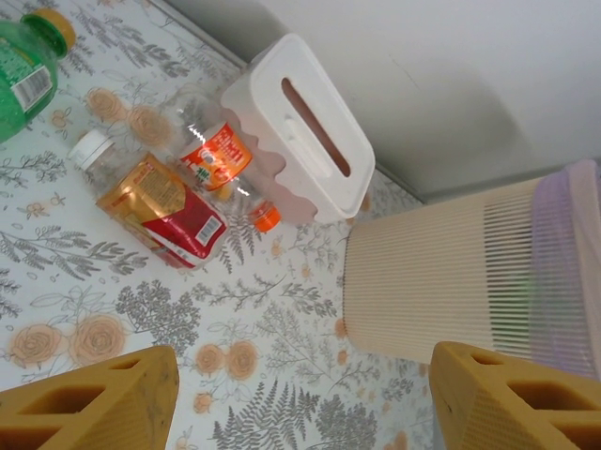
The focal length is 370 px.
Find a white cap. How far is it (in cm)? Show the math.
Position in the image: (95, 142)
Edge pixels: (75, 163), (103, 135)
Apparent size = √((103 − 75)² + (163 − 135)²) = 40 px
Actual size ≈ 2.9 cm
Distance = focal length × actual size ÷ apparent size = 370 × 2.9 ÷ 40 = 26.8 cm
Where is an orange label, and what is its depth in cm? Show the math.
Position in the image: (218, 161)
Edge pixels: (196, 176), (240, 142)
Apparent size = √((240 − 196)² + (176 − 142)²) = 56 px
Actual size ≈ 5.2 cm
Distance = focal length × actual size ÷ apparent size = 370 × 5.2 ÷ 56 = 34.4 cm
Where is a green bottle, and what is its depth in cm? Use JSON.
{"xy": [34, 42], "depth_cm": 24.6}
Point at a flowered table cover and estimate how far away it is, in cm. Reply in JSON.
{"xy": [274, 375], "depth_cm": 41.7}
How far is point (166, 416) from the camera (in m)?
0.088
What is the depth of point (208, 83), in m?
0.406
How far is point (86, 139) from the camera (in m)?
0.269
